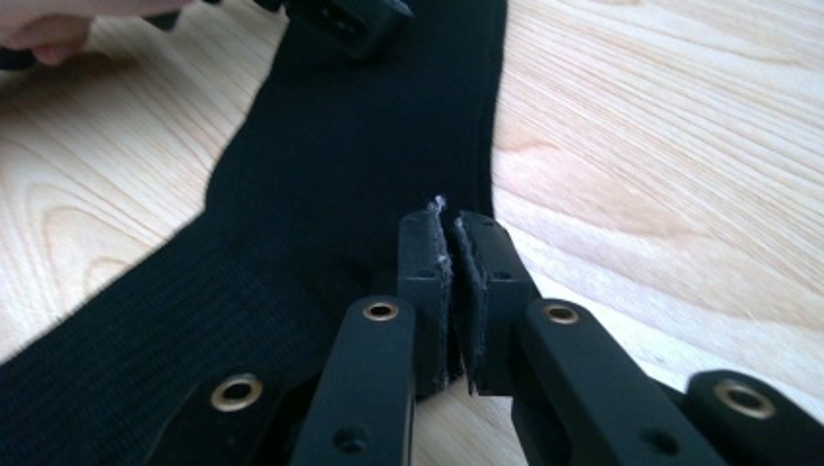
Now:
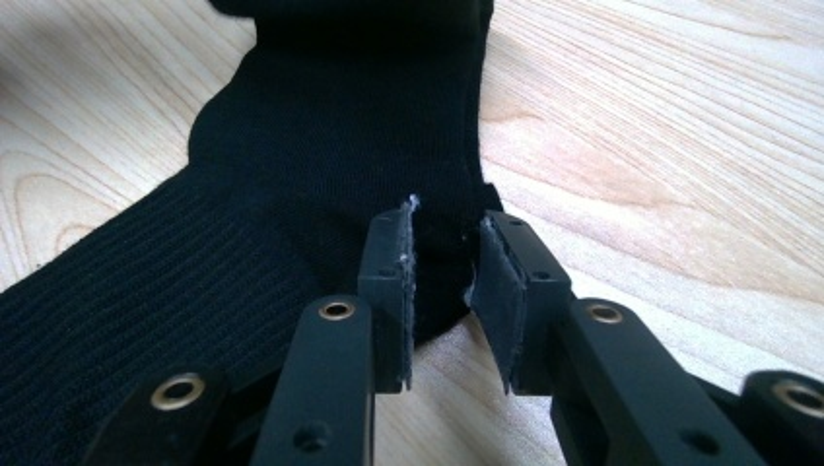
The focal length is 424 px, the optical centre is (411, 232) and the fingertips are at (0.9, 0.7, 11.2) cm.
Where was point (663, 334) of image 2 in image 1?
[682, 365]
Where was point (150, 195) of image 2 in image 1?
[169, 243]
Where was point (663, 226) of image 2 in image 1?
[680, 256]
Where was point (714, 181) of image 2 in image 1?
[729, 210]
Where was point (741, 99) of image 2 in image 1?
[753, 126]
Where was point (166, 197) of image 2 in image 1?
[183, 245]
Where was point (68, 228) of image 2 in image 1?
[97, 261]
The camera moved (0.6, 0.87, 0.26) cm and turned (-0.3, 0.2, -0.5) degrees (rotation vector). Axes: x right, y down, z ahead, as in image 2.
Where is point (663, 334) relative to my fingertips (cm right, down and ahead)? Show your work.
In image 1: (682, 365)
Lens distortion: small
Without the rotation = (682, 365) rotated by (0.3, -0.2, 0.5) degrees = (678, 365)
Disparity in y = 365 − 334 = 31 px
Pixels from centre = 365 − 232 = 133 px
Depth = (focal length × move down − pixels from centre × move ahead) ÷ disparity = (424 × 0.87 − 133 × 0.26) ÷ 31 = (368.88 − 34.58) ÷ 31 = 334.3 ÷ 31 = 10.8 cm
Right of the camera = (x − centre x) × depth ÷ focal length = (663 − 411) × 10.8 ÷ 424 = 6.4 cm
Down from the camera = (y − centre y) × depth ÷ focal length = (334 − 232) × 10.8 ÷ 424 = 2.6 cm
From the fingertips = (right, down, depth) − fingertips = (6.4, 2.6, 10.8) − (0.9, 0.7, 11.2) = (5.5, 1.9, -0.4) cm
Is that point where the fingertips would close? no
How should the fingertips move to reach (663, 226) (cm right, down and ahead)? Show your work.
In image 1: (680, 256)
Lens distortion: small
Without the rotation = (680, 256) rotated by (0.3, -0.2, 0.5) degrees = (678, 256)
Disparity in y = 256 − 226 = 30 px
Pixels from centre = 256 − 232 = 24 px
Depth = (focal length × move down − pixels from centre × move ahead) ÷ disparity = (424 × 0.87 − 24 × 0.26) ÷ 30 = (368.88 − 6.24) ÷ 30 = 362.64 ÷ 30 = 12.1 cm
Right of the camera = (x − centre x) × depth ÷ focal length = (663 − 411) × 12.1 ÷ 424 = 7.2 cm
Down from the camera = (y − centre y) × depth ÷ focal length = (226 − 232) × 12.1 ÷ 424 = -0.2 cm
From the fingertips = (right, down, depth) − fingertips = (7.2, -0.2, 12.1) − (0.9, 0.7, 11.2) = (6.3, -0.9, 0.9) cm
Is that point where the fingertips would close? no
